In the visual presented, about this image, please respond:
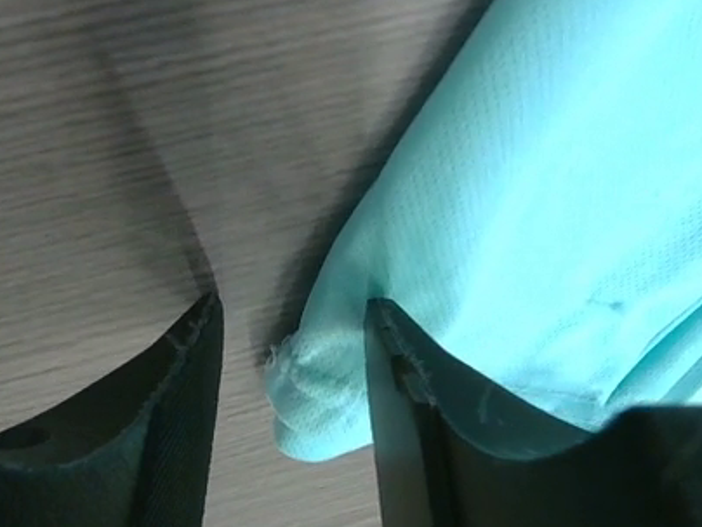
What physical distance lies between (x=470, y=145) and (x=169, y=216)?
58 mm

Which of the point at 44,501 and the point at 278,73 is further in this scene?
the point at 278,73

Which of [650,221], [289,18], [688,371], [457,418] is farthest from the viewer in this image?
[688,371]

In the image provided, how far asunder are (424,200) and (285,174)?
2.8 cm

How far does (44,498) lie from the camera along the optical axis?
1.82 inches

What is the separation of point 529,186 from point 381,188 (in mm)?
29

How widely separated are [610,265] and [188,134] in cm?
10.8

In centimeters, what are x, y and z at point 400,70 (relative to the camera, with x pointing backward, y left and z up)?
(-12.0, -0.9, 3.4)

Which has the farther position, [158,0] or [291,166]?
[291,166]

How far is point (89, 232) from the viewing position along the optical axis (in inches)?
4.96

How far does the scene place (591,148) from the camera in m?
0.141

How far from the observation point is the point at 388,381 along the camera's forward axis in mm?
110

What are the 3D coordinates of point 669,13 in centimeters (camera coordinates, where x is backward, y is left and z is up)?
(-12.1, -5.7, 4.4)

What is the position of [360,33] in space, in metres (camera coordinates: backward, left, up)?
(-0.113, -0.002, 0.039)

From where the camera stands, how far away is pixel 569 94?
0.123 meters

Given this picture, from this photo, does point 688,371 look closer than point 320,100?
No

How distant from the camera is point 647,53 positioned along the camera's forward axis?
0.127m

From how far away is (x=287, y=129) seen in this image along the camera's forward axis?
0.401ft

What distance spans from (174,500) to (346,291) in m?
0.067

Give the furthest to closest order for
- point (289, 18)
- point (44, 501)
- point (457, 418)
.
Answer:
point (289, 18), point (457, 418), point (44, 501)

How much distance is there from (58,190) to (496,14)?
82 millimetres

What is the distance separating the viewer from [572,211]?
0.500ft

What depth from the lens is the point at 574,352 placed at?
7.49 inches
